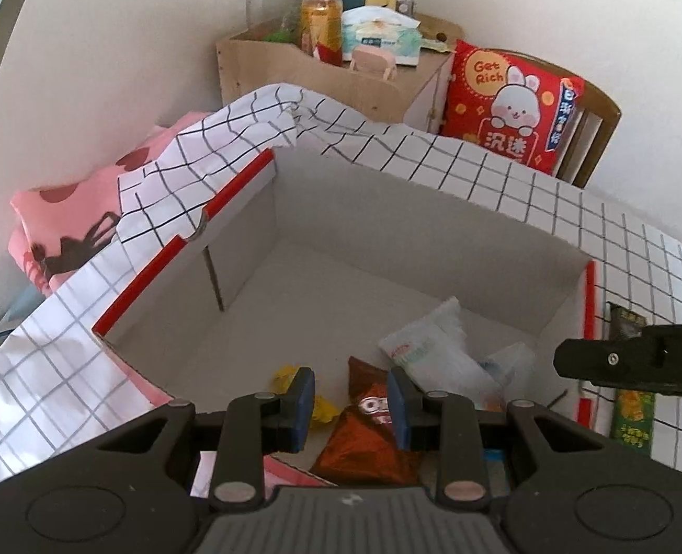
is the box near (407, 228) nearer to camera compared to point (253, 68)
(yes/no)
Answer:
Yes.
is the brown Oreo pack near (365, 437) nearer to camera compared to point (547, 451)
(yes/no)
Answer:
No.
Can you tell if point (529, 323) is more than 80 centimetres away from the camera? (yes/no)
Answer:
No.
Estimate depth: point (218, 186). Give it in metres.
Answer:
0.409
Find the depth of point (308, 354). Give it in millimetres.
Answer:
312
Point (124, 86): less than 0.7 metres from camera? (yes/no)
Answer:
Yes.
